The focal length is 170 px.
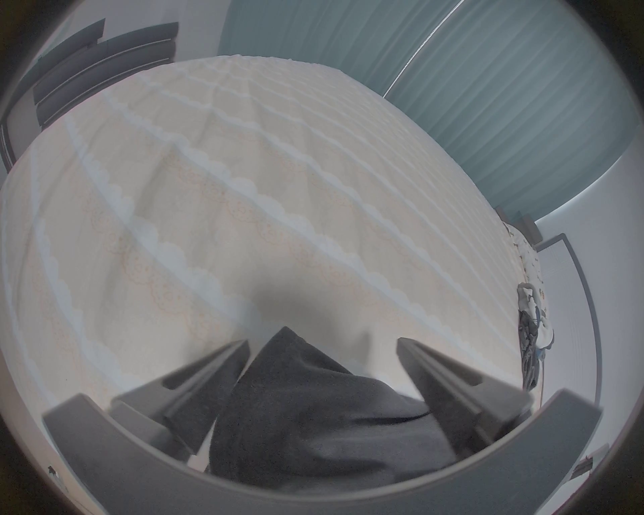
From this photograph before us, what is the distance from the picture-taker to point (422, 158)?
1.319 ft

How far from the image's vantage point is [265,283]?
11.1 centimetres

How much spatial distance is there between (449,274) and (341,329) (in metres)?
0.20

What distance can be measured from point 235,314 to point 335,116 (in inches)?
14.21

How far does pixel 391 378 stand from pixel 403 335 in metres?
0.04

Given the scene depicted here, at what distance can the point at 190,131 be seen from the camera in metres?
0.13

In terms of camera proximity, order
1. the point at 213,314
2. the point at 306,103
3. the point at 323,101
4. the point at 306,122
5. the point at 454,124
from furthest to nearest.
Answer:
1. the point at 454,124
2. the point at 323,101
3. the point at 306,103
4. the point at 306,122
5. the point at 213,314

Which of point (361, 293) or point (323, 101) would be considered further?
point (323, 101)

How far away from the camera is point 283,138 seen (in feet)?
0.59

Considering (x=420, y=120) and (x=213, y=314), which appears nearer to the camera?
(x=213, y=314)

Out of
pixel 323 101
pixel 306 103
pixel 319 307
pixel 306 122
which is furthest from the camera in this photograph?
pixel 323 101

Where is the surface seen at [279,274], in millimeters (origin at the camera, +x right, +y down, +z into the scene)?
(-29, 12, 118)

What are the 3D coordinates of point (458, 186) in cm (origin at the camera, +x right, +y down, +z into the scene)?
(47.7, -24.9, 48.4)

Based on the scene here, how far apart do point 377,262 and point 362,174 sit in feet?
0.41

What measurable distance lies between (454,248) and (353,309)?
0.24 metres

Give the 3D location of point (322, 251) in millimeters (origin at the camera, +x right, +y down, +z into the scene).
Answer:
(0, -5, 140)

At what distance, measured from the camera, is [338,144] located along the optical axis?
224 millimetres

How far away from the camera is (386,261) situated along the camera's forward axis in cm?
16.6

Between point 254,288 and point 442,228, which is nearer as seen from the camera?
point 254,288

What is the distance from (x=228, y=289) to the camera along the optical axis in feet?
0.33

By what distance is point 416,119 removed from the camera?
0.95 m

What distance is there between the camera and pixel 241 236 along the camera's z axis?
0.382 ft

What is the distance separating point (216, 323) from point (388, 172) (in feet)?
0.96
